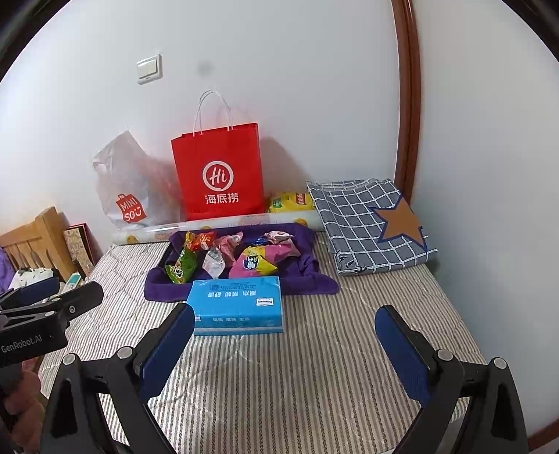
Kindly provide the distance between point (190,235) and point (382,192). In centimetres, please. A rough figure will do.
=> 53
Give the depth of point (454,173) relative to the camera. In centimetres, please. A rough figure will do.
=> 45
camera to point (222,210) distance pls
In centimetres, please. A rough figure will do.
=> 62
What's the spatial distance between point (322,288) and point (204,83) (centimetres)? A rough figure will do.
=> 63
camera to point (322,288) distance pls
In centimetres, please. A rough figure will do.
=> 41
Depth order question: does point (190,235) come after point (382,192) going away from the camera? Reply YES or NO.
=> NO
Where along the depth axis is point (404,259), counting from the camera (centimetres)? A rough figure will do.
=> 45
